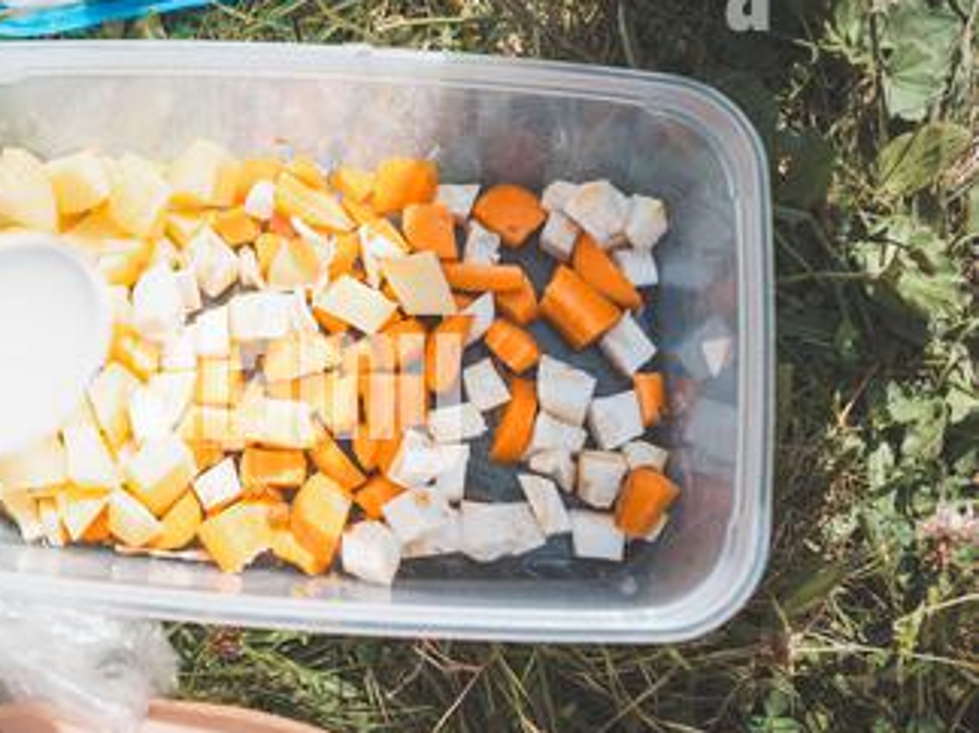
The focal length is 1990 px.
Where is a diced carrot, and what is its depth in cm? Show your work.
Position in the image: (577, 310)
Edge pixels: (550, 283), (598, 337)
Size in the image = sqrt((598 - 550)^2 + (337 - 283)^2) = 72 px
Physical size ≈ 1.8 cm
Depth = focal length * physical size / size in the image = 1990 * 1.8 / 72 = 49.8 cm
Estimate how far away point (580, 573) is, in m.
0.495
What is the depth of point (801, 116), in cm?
51.6
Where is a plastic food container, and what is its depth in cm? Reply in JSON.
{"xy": [362, 125], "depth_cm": 49.9}
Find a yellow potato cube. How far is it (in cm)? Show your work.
Position in the image: (319, 516)
Edge pixels: (319, 558), (322, 474)
Size in the image = sqrt((322 - 319)^2 + (558 - 474)^2) = 84 px
Physical size ≈ 2.1 cm
Depth = focal length * physical size / size in the image = 1990 * 2.1 / 84 = 49.8 cm
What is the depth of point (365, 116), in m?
0.497
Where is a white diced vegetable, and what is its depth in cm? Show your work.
Position in the image: (498, 528)
Edge pixels: (465, 528), (541, 531)
Size in the image = sqrt((541 - 465)^2 + (531 - 528)^2) = 76 px
Physical size ≈ 1.9 cm
Depth = focal length * physical size / size in the image = 1990 * 1.9 / 76 = 49.8 cm
